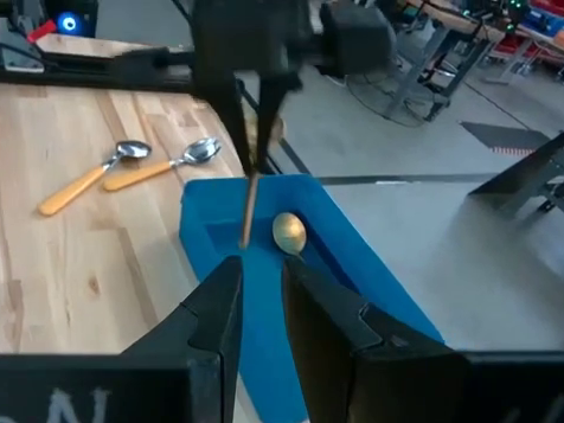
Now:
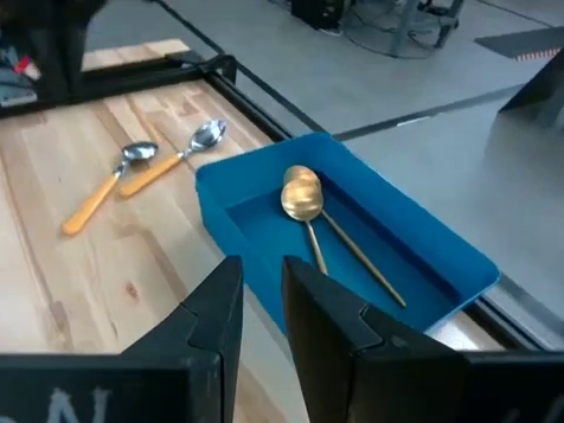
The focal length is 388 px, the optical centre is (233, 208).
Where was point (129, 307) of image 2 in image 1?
[89, 301]
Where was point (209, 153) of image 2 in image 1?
[199, 168]
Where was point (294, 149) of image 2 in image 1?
[282, 186]
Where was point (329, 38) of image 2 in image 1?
[333, 86]
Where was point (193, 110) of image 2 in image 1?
[193, 123]
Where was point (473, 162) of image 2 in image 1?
[437, 235]
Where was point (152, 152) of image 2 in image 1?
[144, 153]
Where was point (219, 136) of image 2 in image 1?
[213, 155]
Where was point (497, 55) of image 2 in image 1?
[477, 141]
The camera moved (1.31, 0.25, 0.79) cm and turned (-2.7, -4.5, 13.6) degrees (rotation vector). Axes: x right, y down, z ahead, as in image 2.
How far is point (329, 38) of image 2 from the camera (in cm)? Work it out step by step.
Same point in image 1: (333, 86)
Lens distortion: small
Without the rotation = (333, 86) rotated by (2.7, 4.5, -13.6) degrees = (333, 38)
Shift in x = 333 − 329 = 4 px, too small to triangulate
Depth by eye ≈ 323.1 cm
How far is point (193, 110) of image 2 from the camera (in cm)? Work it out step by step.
Same point in image 1: (193, 123)
Lens distortion: small
Without the rotation = (193, 123) rotated by (2.7, 4.5, -13.6) degrees = (202, 113)
Shift in x = 202 − 193 = 9 px, too small to triangulate
Depth by eye ≈ 62.0 cm
